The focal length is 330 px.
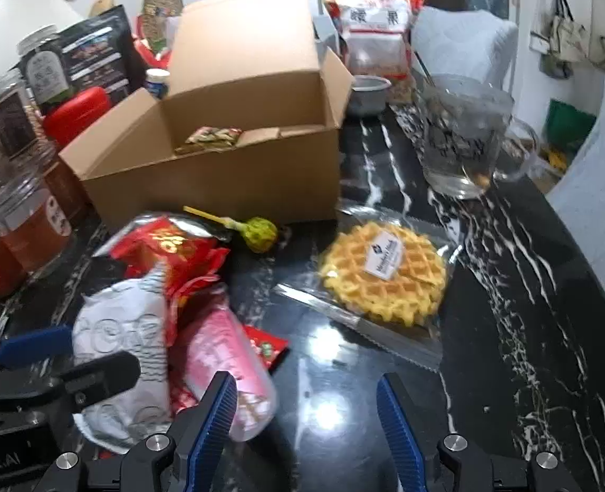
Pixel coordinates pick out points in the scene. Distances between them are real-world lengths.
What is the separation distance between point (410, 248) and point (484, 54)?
58.3 centimetres

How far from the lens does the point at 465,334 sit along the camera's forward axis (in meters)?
0.190

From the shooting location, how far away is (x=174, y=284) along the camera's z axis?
0.178 m

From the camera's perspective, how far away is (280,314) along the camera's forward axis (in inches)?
8.70

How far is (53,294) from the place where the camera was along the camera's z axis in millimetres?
272

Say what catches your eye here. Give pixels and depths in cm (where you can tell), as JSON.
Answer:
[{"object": "black marbled table", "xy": [498, 333], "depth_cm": 18.6}, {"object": "green lollipop", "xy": [258, 233], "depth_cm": 25.5}, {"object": "open cardboard box", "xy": [219, 180], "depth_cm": 25.2}, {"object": "glass mug", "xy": [464, 138]}, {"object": "wrapped waffle", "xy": [385, 275], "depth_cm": 19.7}, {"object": "pink packet", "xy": [229, 355], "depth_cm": 15.8}]

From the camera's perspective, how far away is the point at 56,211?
0.974 ft

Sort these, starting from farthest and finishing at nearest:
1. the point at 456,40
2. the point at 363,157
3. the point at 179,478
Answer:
the point at 456,40
the point at 363,157
the point at 179,478

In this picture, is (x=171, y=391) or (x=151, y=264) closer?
(x=171, y=391)

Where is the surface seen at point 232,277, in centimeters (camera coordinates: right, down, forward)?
(-5.5, 2.5, 25.3)

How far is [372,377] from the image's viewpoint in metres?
0.178

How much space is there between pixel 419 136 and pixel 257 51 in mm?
264

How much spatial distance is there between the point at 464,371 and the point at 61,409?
209mm

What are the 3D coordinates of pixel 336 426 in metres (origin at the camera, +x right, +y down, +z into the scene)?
(0.019, 0.099, 0.158)

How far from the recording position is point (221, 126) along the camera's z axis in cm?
45.8

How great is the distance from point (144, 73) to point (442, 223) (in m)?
0.489

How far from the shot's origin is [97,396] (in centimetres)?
10.3

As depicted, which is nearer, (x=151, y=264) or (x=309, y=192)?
(x=151, y=264)
